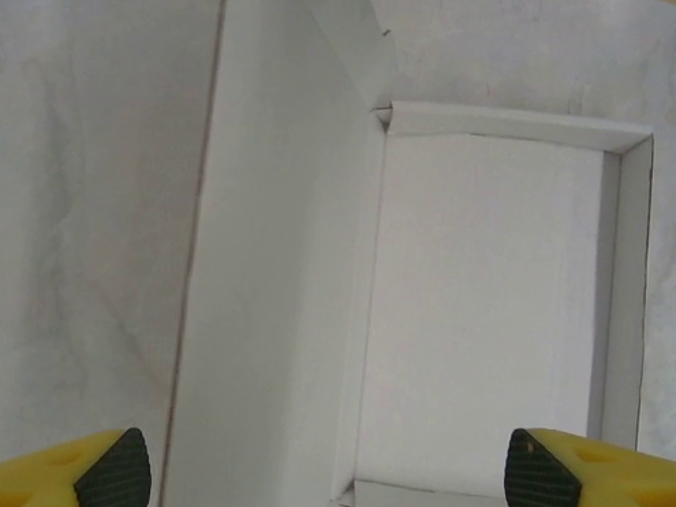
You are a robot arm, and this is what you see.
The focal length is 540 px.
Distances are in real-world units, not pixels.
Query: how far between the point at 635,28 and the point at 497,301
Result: About 6.5 inches.
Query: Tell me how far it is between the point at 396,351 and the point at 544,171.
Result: About 4.9 inches.
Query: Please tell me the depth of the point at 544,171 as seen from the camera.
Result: About 11.4 inches.
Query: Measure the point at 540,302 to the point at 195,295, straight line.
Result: About 8.7 inches.
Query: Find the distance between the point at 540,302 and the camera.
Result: About 11.3 inches.
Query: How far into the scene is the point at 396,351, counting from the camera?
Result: About 11.3 inches.
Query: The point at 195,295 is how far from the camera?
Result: About 4.6 inches.
